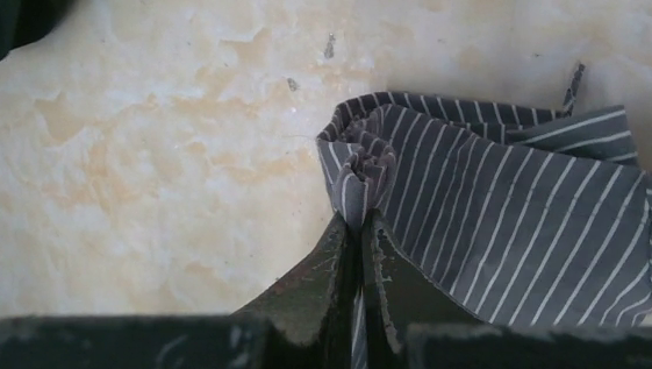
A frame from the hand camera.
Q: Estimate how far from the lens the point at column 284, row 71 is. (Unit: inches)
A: 8.7 inches.
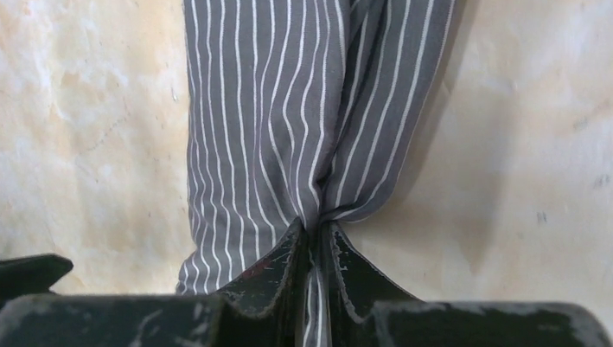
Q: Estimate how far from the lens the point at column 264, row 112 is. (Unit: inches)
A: 5.8 inches.
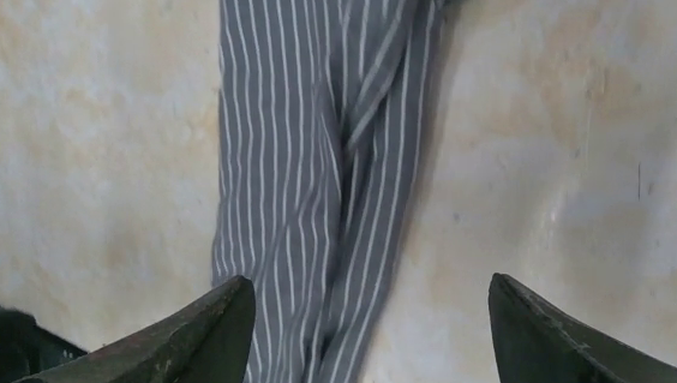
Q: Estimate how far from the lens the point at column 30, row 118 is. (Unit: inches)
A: 14.0 inches.
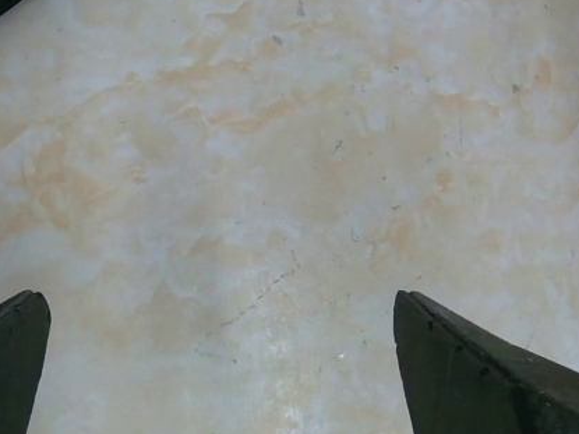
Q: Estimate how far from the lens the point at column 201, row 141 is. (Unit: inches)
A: 12.4 inches.
